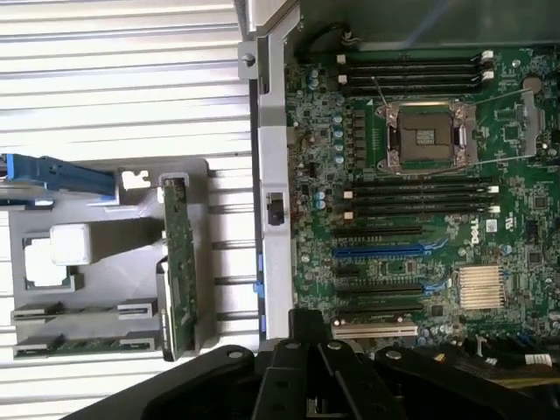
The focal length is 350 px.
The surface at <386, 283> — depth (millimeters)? 361
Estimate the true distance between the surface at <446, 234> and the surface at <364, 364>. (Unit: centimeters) 30.7
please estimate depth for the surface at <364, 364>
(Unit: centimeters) 9.4
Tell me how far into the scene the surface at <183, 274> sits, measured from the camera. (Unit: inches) 12.9
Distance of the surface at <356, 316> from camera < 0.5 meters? Yes.
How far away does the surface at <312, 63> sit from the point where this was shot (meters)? 0.356
